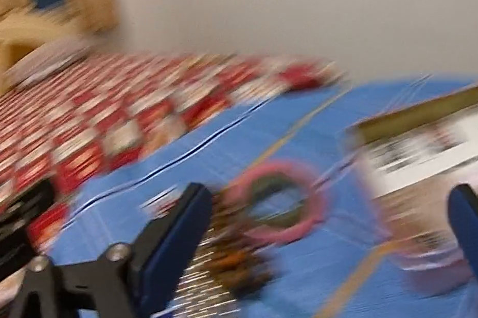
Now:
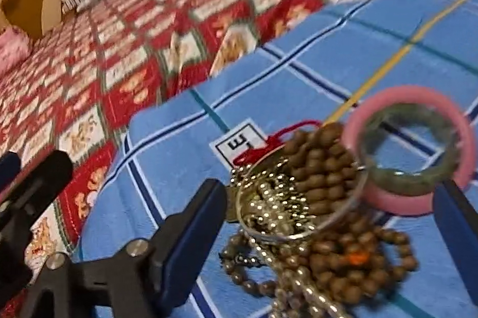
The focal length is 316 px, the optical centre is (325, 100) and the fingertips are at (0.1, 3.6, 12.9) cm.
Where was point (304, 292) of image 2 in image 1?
[204, 288]
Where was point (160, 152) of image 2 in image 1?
[110, 205]
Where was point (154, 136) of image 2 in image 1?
[105, 194]
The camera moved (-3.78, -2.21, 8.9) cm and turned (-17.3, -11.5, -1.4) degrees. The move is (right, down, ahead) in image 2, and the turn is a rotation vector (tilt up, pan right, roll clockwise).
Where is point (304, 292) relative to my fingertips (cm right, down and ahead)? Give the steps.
Same point in image 1: (204, 288)
Lens distortion: too large to triangulate
Estimated depth ≈ 11.8 cm
Right of the camera ≈ -0.9 cm
Down from the camera ≈ 8.3 cm
From the fingertips = (right, down, depth) − fingertips = (-0.9, 8.3, 11.8) − (0.1, 3.6, 12.9) = (-1.0, 4.7, -1.1) cm
Between the fingers? no
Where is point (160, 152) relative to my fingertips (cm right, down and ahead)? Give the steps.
Same point in image 1: (110, 205)
Lens distortion: too large to triangulate
Estimated depth ≈ 20.7 cm
Right of the camera ≈ -12.1 cm
Down from the camera ≈ 3.8 cm
From the fingertips = (right, down, depth) − fingertips = (-12.1, 3.8, 20.7) − (0.1, 3.6, 12.9) = (-12.2, 0.2, 7.8) cm
Between the fingers? no
